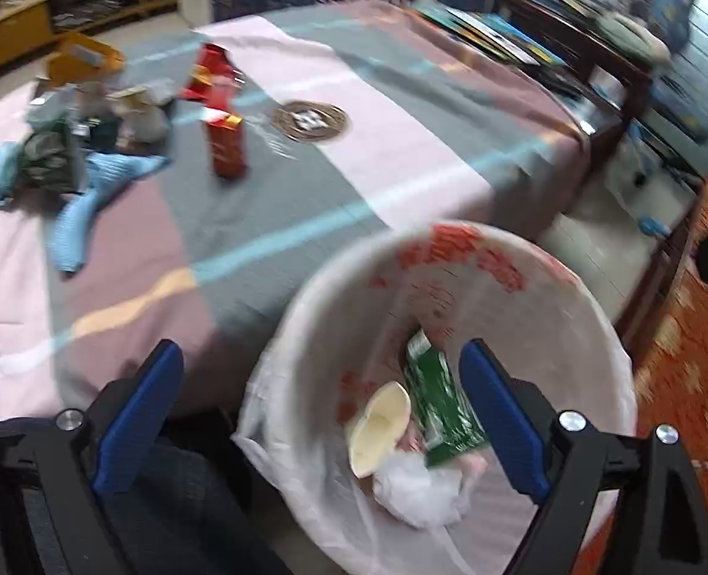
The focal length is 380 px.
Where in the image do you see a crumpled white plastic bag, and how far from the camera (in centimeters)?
(422, 486), 26.6 centimeters

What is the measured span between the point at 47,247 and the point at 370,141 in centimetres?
32.9

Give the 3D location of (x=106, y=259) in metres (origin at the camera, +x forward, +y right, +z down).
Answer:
(0.249, -0.192, -0.017)

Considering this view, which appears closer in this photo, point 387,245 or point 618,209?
point 387,245

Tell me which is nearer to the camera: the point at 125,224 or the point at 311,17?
the point at 125,224

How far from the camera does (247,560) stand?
0.18 meters

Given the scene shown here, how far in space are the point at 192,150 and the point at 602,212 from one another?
1.33 meters

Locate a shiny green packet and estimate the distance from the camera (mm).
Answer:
(443,400), 322 mm

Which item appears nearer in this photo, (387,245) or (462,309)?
(387,245)

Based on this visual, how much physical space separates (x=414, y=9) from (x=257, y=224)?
0.62 meters

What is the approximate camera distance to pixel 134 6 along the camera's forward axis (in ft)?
4.83

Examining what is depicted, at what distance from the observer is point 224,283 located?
256 mm

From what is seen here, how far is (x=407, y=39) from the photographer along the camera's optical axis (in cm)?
54.5

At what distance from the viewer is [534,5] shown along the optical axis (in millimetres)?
731

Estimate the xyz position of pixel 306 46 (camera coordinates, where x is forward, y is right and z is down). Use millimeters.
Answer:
(452, -62, -337)

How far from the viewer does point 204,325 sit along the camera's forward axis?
0.24m

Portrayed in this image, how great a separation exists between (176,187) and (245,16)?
147.9 centimetres

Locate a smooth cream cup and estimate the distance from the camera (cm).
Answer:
(378,428), 32.6 cm

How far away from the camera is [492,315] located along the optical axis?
0.35 meters

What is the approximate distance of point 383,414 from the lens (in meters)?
0.33
